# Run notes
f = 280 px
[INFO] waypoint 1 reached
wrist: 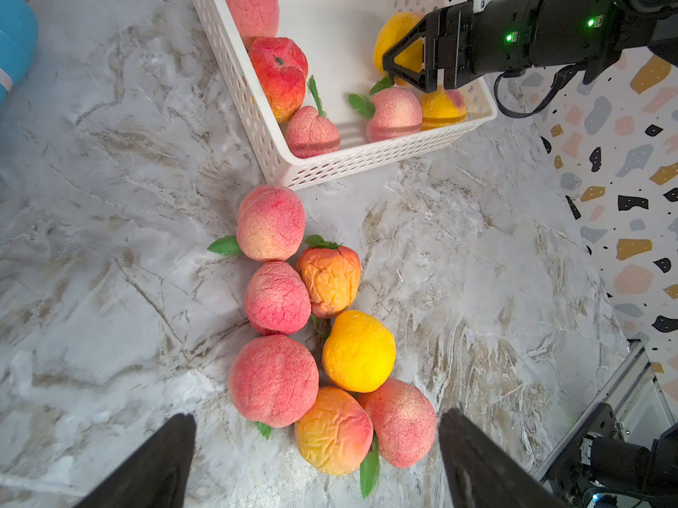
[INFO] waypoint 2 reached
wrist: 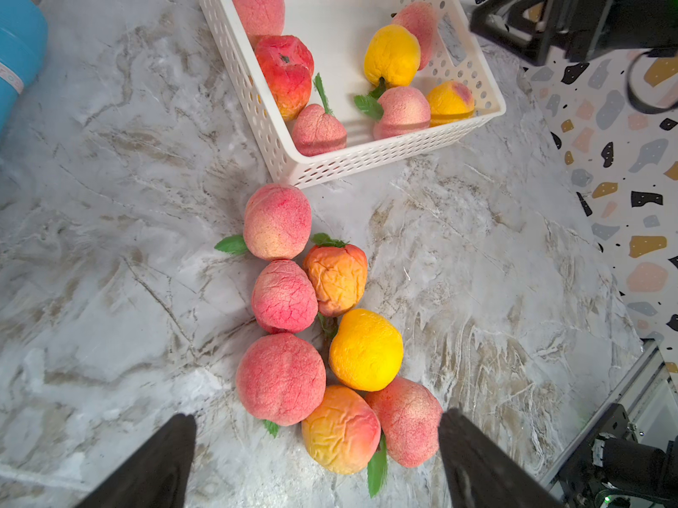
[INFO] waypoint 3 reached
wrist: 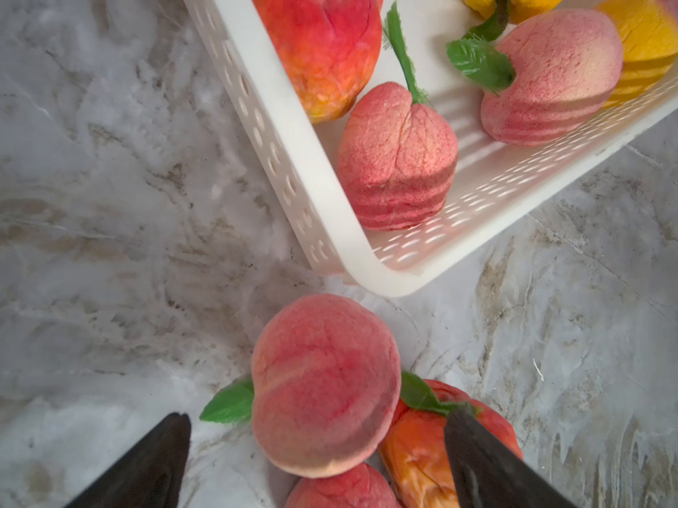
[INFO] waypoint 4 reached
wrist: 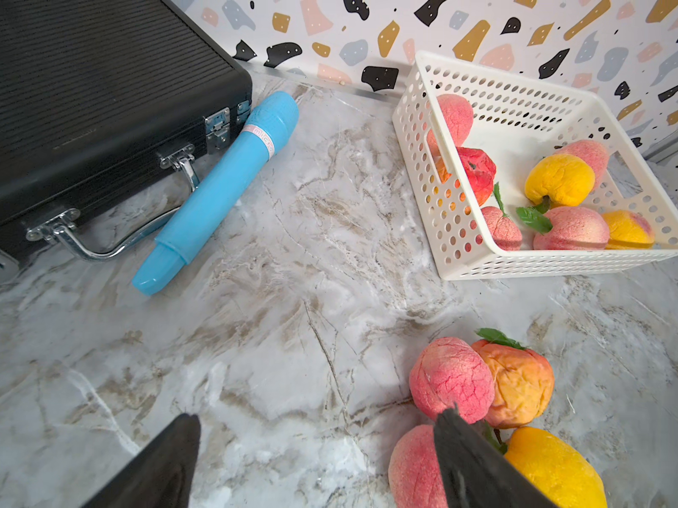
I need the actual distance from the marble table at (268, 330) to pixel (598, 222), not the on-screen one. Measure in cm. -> 38.5cm
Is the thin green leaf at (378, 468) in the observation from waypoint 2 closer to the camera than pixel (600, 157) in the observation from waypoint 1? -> yep
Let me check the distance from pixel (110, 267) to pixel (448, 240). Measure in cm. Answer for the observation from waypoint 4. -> 31.3cm
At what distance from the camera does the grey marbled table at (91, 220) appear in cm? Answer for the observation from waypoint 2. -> 23.0cm
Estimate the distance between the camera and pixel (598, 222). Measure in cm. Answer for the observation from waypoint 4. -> 35.2cm
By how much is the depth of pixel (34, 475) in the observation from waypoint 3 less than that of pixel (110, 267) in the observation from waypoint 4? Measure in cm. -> 10.9cm
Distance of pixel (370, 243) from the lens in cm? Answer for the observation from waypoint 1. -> 36.5cm
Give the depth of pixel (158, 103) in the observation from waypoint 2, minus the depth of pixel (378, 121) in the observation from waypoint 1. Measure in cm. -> -8.5cm
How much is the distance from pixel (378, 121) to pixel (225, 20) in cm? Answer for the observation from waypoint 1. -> 19.1cm
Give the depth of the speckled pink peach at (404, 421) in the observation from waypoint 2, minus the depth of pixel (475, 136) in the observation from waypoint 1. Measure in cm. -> -28.4cm
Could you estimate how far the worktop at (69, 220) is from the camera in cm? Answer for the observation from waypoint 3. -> 12.2cm
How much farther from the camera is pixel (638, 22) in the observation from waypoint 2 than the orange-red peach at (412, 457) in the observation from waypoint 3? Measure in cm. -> 10.8cm
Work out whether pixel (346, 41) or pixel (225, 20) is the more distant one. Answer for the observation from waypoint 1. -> pixel (346, 41)
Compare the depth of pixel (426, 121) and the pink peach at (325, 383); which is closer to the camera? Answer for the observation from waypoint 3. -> the pink peach at (325, 383)
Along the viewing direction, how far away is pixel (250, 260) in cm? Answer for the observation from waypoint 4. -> 26.0cm
